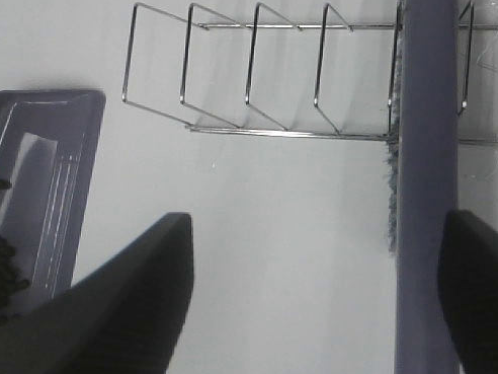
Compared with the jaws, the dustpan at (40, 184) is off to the left.
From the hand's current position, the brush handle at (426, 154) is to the right.
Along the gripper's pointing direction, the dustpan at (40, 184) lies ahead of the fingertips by 261 mm.
